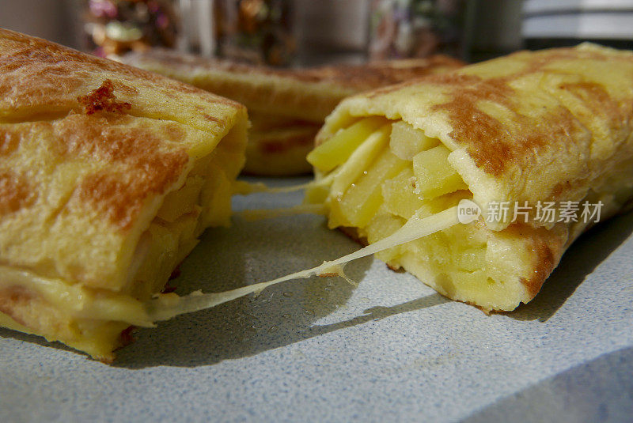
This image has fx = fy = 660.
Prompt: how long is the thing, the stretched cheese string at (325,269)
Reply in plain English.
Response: It's 77mm long.

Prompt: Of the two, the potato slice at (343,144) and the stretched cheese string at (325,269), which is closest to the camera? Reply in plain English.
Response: Pretty sure it's the stretched cheese string.

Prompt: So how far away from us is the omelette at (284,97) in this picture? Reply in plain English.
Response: Approximately 241mm.

